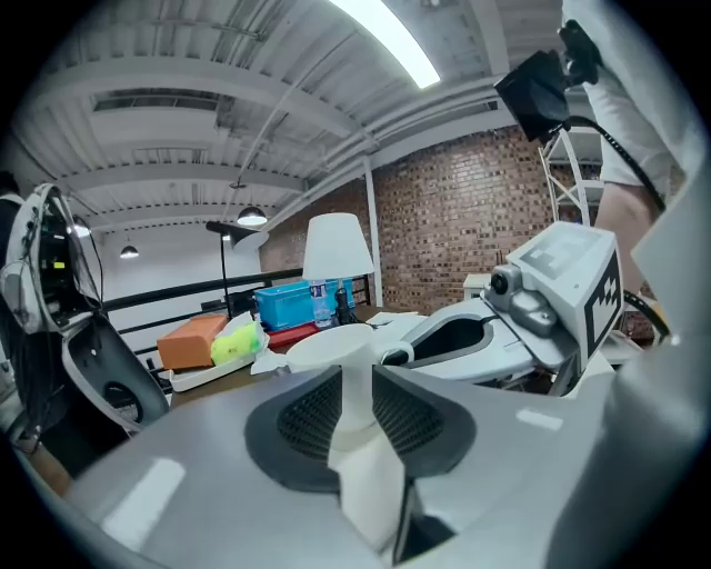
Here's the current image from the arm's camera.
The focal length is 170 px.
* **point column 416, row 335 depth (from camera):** 0.15m
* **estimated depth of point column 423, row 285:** 2.08m
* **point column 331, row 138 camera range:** 2.04m
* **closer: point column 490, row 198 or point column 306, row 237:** point column 490, row 198
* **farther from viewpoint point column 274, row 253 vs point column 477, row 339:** point column 274, row 253
